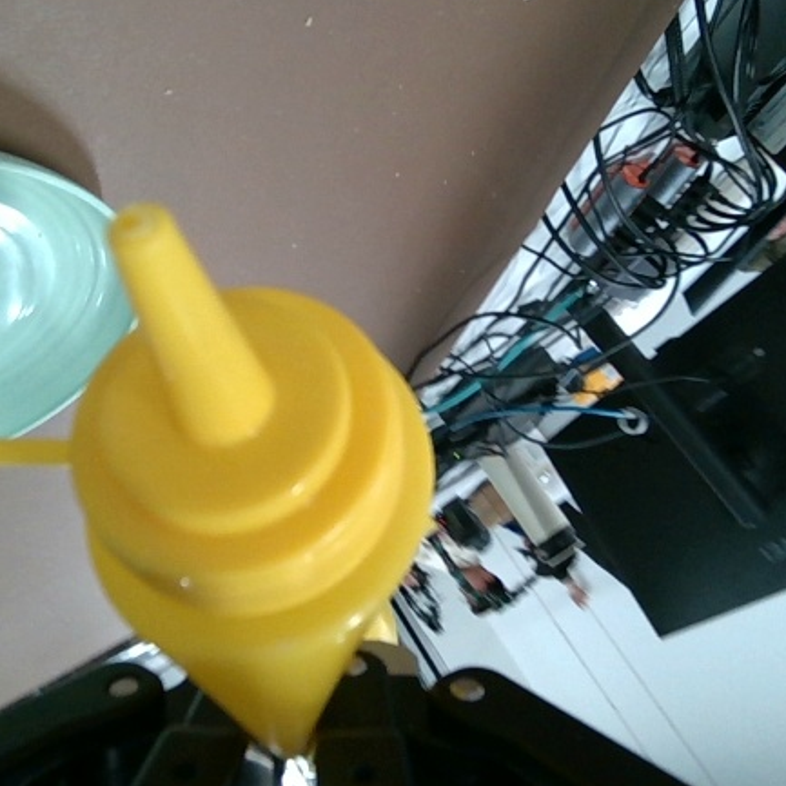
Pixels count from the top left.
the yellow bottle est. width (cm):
4.8
